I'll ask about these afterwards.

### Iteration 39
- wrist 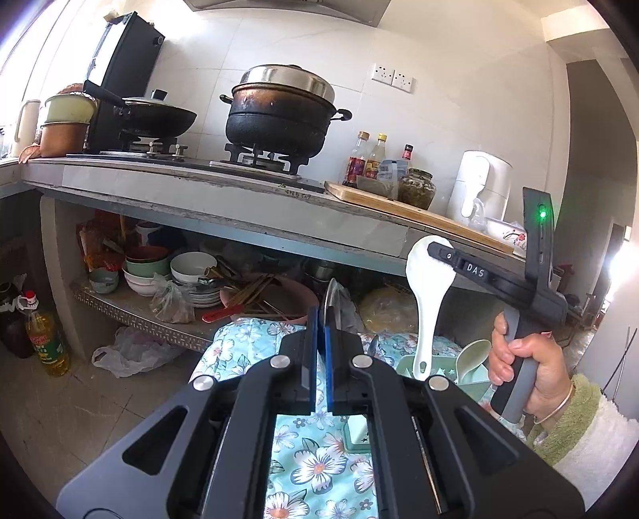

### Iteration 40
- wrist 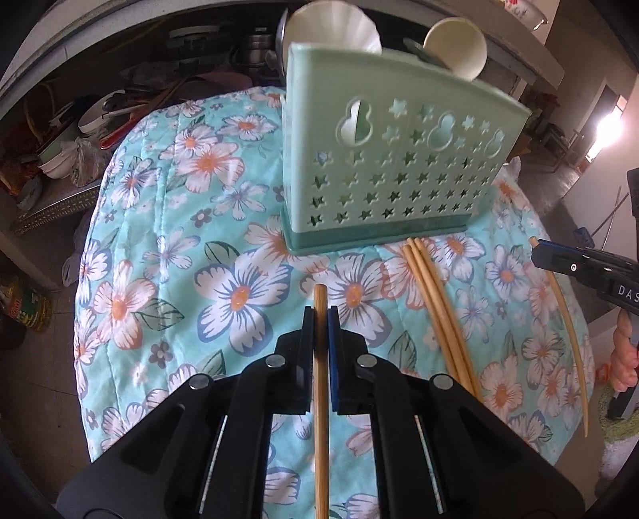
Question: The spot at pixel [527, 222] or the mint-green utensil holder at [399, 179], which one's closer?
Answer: mint-green utensil holder at [399, 179]

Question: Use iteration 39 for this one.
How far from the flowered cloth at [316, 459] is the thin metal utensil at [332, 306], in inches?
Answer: 10.2

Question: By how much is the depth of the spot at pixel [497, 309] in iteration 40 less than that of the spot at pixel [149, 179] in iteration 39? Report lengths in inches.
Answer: 6.8

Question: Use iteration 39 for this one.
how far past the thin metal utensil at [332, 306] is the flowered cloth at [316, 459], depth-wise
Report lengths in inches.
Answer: 4.0

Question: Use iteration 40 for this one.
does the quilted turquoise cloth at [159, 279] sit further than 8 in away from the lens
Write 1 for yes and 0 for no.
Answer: 0

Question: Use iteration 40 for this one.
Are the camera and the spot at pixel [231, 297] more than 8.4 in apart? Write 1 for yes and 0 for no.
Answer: 0

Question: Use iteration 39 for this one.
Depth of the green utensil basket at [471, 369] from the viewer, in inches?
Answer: 11.5

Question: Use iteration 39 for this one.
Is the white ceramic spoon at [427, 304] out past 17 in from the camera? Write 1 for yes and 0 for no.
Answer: 0

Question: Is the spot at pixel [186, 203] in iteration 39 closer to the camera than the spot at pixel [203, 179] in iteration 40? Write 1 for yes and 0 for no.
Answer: 0

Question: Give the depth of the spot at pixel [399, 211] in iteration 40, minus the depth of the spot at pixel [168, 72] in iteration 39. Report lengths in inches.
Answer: -21.4

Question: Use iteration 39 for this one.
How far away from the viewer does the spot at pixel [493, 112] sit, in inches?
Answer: 33.0

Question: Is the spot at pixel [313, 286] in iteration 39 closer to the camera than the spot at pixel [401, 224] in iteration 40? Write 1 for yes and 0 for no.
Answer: 0

